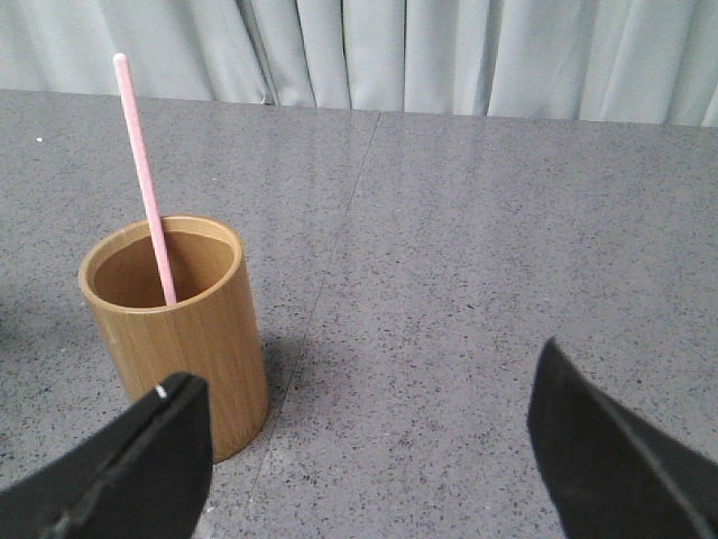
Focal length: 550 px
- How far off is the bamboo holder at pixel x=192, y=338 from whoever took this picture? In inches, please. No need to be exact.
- The camera is 11 inches from the bamboo holder at pixel x=192, y=338.
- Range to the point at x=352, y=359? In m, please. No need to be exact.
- Approximately 0.40 metres.
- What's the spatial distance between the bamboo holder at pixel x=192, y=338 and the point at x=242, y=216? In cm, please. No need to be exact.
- roughly 29 centimetres
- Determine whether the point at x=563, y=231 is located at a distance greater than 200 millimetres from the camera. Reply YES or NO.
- YES
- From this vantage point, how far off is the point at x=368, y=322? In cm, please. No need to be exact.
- 43 centimetres from the camera.
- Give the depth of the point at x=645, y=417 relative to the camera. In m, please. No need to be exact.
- That's 0.36 metres.
